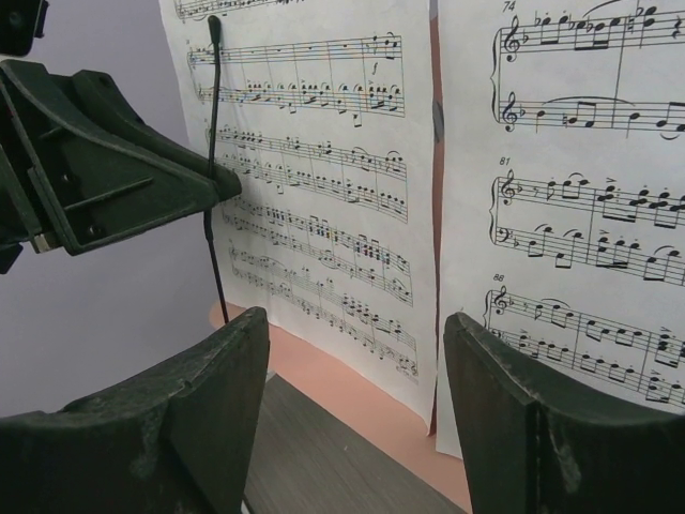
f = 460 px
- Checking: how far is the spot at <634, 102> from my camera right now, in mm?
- Roughly 119 millimetres.
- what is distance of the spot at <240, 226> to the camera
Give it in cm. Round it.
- The depth is 31 centimetres.
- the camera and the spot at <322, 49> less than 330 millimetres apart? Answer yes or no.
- Yes
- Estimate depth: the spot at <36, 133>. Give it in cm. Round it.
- Estimated at 24 centimetres.
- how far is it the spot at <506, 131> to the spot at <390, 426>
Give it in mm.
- Looks like 154 millimetres.
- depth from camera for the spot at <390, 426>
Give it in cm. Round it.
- Around 23 centimetres.
